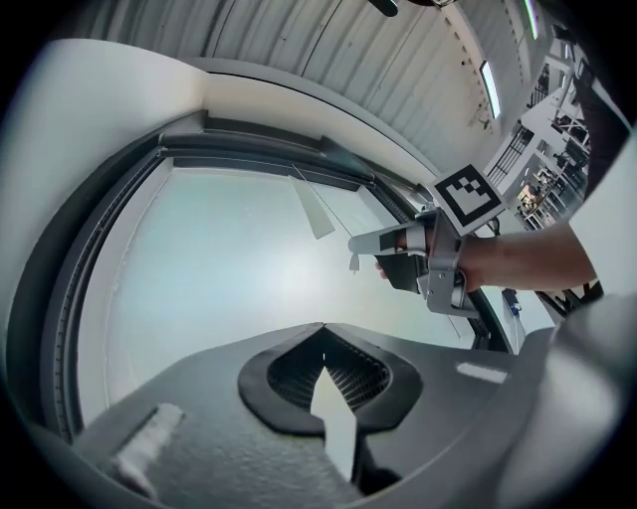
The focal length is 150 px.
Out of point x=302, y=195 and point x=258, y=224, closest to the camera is point x=258, y=224.
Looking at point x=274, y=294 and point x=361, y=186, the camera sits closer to point x=274, y=294.
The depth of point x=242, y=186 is 0.38 m.
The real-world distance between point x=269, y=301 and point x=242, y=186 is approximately 0.34 m.
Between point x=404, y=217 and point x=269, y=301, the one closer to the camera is point x=269, y=301.
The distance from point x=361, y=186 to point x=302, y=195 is 0.36 m.
